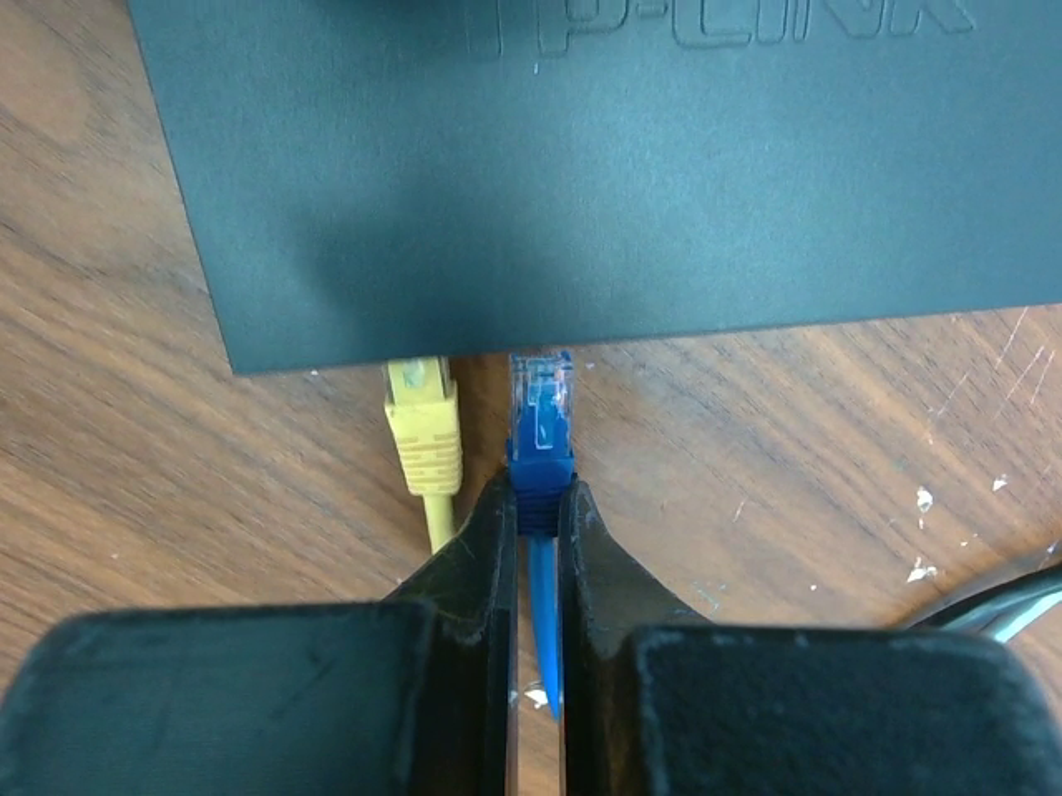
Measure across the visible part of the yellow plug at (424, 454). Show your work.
Actual size: about 1.2 cm
Endpoints: (400, 457), (461, 451)
Size in the image = sqrt((461 - 400)^2 + (457 - 451)^2) = 61 px
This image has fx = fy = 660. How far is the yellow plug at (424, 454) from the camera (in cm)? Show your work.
Depth = focal length * actual size / size in the image = 660 * 1.2 / 61 = 13.0 cm
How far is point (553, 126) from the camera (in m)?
0.094
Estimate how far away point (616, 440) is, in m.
0.148
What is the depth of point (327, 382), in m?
0.135
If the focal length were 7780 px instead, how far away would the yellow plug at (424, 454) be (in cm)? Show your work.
Depth = focal length * actual size / size in the image = 7780 * 1.2 / 61 = 153.0 cm
